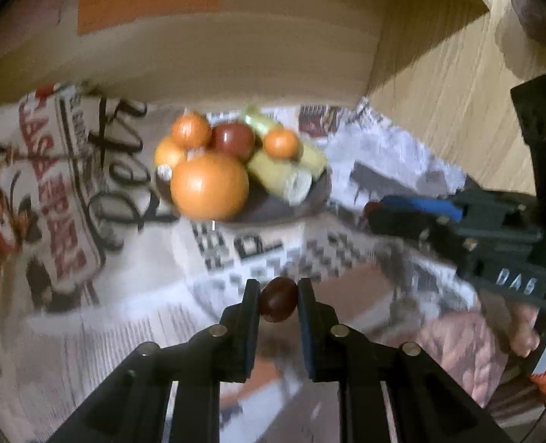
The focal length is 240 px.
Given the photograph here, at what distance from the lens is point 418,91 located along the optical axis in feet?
1.006

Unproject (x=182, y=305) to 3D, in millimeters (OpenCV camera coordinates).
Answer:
(-67, 61, 157)

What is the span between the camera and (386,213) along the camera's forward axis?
0.128 m

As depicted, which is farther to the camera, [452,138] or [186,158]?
[452,138]

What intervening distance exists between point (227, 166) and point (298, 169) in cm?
7.0

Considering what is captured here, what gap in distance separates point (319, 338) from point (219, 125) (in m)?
0.195

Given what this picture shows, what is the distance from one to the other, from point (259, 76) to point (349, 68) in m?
0.186

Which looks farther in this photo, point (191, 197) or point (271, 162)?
point (271, 162)

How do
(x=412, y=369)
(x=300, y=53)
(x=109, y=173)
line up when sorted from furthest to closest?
1. (x=300, y=53)
2. (x=109, y=173)
3. (x=412, y=369)

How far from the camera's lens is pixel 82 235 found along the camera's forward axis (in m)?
0.179

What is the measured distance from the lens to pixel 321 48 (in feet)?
1.057

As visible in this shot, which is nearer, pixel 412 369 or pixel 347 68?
pixel 412 369

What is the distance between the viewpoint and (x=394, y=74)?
33.8cm

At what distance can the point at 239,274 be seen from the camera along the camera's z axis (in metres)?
0.183

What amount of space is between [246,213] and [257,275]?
59 mm

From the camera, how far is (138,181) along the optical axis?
0.252 m

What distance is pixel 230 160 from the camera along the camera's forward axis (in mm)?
185

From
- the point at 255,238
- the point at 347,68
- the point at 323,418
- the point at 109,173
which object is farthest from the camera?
the point at 347,68

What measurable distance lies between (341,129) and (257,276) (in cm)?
36.6

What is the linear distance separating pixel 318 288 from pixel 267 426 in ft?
0.361

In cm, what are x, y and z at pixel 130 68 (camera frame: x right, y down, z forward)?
(-20.0, -21.4, 23.0)

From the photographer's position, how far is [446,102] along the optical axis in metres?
0.266

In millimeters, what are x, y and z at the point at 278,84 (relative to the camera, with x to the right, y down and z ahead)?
(8, -234, 352)
